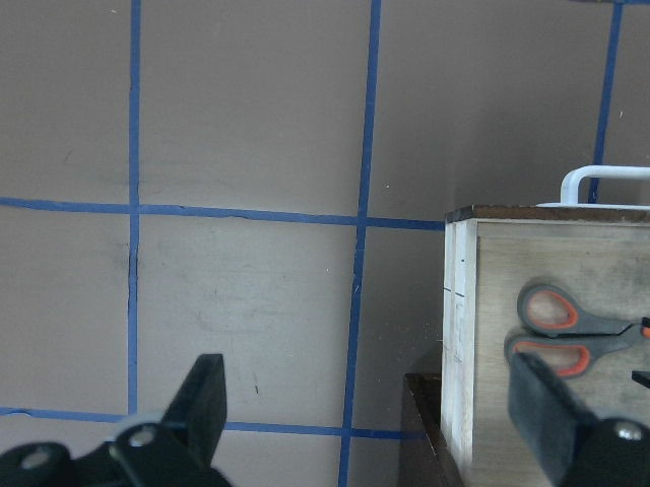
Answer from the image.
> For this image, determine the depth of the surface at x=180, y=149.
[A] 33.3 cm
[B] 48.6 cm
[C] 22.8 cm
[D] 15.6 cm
[B]
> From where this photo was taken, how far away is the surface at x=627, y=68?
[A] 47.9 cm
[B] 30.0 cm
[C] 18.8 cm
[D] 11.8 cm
[A]
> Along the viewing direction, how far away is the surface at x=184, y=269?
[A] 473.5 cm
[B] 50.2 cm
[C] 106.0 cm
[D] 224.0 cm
[B]
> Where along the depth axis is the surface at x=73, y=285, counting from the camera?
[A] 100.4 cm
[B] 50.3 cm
[B]
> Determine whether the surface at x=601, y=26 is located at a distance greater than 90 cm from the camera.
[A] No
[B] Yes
[A]
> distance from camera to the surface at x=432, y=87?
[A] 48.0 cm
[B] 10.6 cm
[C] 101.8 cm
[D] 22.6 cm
[A]
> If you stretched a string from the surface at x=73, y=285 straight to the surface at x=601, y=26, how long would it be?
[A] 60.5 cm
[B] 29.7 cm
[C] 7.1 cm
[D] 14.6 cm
[A]
